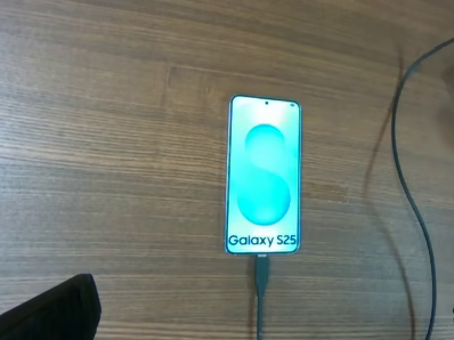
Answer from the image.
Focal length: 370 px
range to the phone at pixel (264, 126): 35.0 cm.
the phone at pixel (264, 126) left or right of hand: Left.
